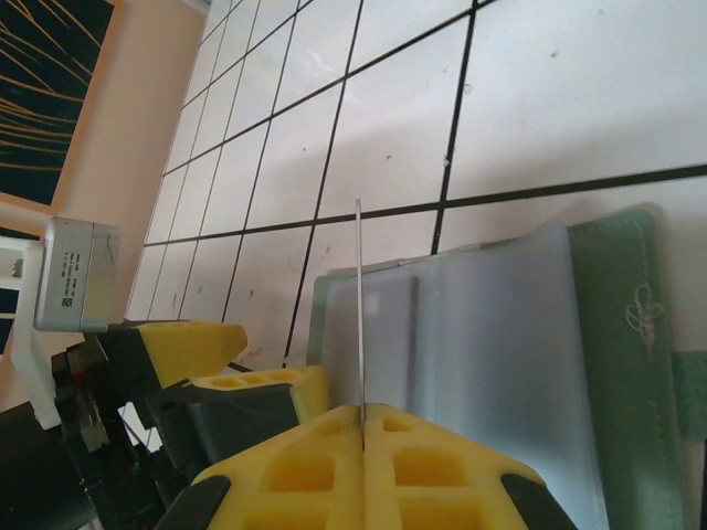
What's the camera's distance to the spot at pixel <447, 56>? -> 21.5cm.
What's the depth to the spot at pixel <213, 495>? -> 5.9cm.
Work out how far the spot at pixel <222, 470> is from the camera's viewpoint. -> 6.6cm.
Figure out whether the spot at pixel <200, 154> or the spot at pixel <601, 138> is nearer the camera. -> The spot at pixel <601, 138>.
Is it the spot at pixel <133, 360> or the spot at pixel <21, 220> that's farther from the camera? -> The spot at pixel <21, 220>.
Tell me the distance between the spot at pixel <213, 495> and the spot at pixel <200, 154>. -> 48.7cm.
